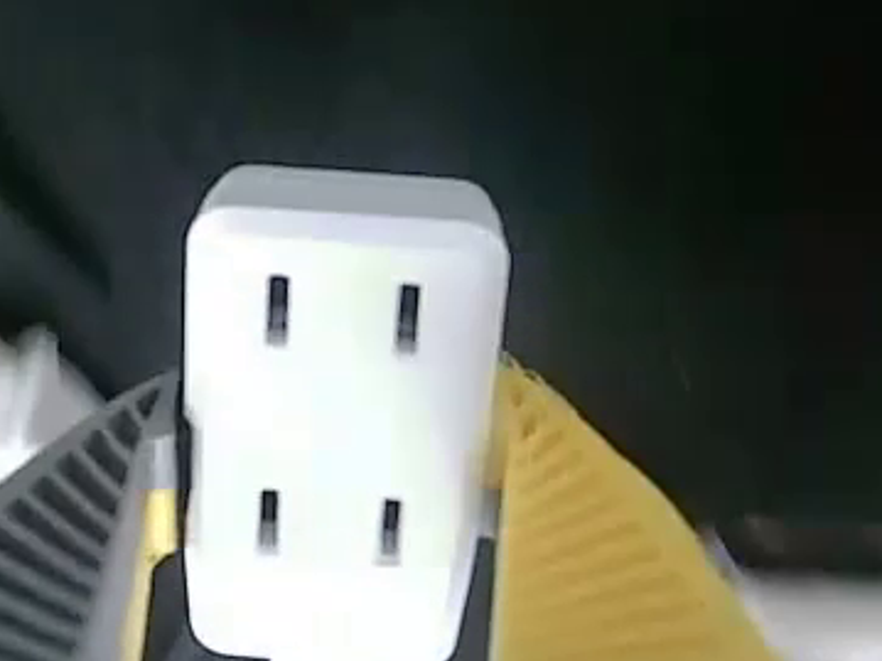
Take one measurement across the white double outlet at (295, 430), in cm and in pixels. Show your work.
Real span ≈ 3.2 cm
Edge pixels: (188, 421), (486, 446)
Span in pixels = √((486 - 188)² + (446 - 421)²) = 299 px
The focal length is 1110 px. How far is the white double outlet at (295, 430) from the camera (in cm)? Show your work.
Distance from the camera = focal length · real span / span in pixels = 1110 · 3.2 / 299 = 11.9 cm
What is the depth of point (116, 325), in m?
0.188
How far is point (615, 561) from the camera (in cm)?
9.8
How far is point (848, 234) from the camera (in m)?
0.184
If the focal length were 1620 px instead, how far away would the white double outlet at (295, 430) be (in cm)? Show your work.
Distance from the camera = focal length · real span / span in pixels = 1620 · 3.2 / 299 = 17.3 cm
